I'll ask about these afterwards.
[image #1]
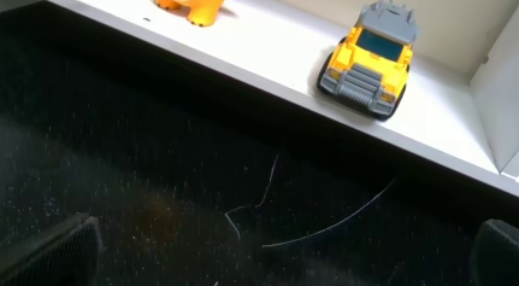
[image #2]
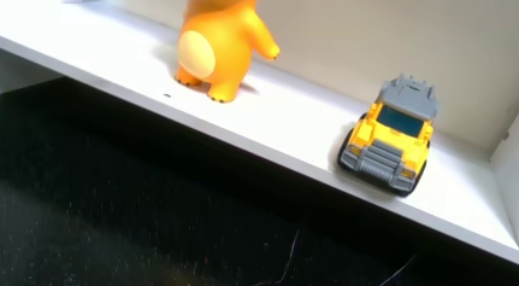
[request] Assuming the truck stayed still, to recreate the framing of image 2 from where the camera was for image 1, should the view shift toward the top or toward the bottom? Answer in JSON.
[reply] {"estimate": "toward the top"}
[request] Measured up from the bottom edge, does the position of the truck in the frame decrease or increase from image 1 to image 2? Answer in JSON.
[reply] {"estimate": "decrease"}
